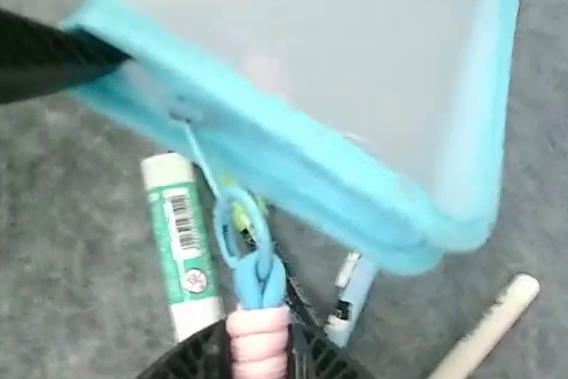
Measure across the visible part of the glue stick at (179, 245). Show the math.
Physical size ~ 2.0 cm
Endpoints: (158, 250), (206, 240)
Size in the image = sqrt((206 - 158)**2 + (250 - 240)**2) = 49 px
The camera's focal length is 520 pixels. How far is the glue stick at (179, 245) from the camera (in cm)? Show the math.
Distance = focal length * physical size / size in the image = 520 * 2.0 / 49 = 21.2 cm
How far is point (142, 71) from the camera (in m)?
0.14
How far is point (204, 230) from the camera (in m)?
0.22
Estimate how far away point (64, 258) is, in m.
0.21
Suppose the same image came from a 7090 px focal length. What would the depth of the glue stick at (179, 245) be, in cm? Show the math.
Distance = focal length * physical size / size in the image = 7090 * 2.0 / 49 = 289.4 cm
